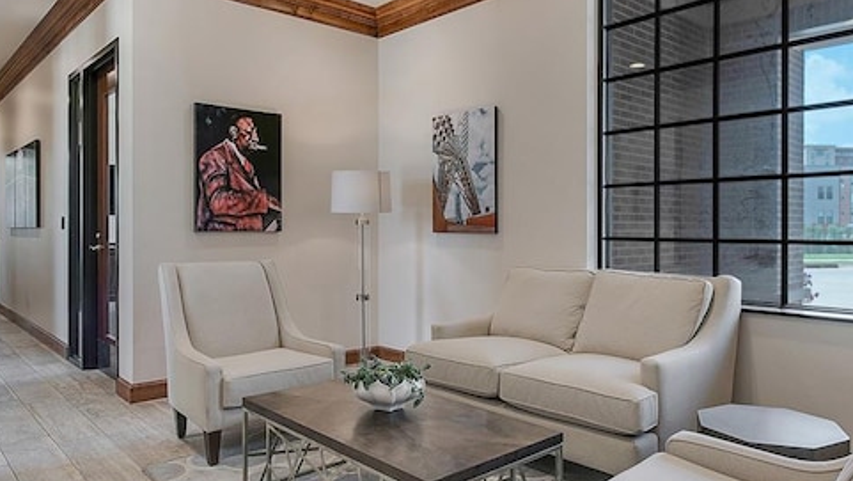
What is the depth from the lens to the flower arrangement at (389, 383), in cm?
253.1
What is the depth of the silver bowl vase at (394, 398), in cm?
249.6
